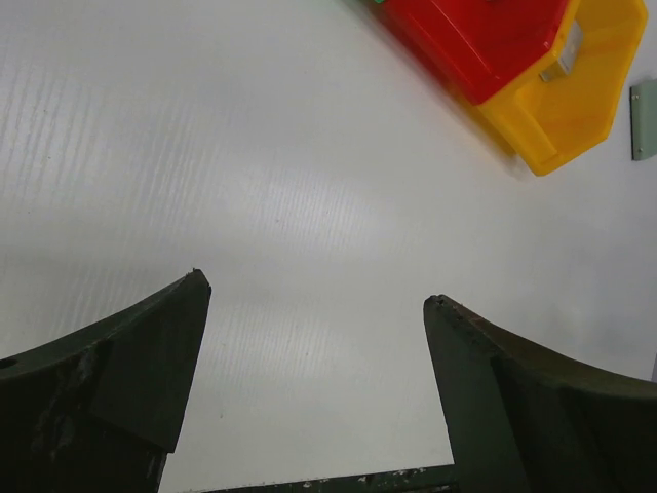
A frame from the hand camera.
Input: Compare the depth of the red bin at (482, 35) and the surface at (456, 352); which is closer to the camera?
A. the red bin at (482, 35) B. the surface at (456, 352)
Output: B
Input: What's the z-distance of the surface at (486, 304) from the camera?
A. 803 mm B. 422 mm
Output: B
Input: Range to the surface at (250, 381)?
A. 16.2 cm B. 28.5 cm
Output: B
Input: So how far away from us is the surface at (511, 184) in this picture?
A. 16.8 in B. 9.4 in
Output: A
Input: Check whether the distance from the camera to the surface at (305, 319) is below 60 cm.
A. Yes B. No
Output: A
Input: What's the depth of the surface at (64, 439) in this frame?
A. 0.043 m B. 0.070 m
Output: B
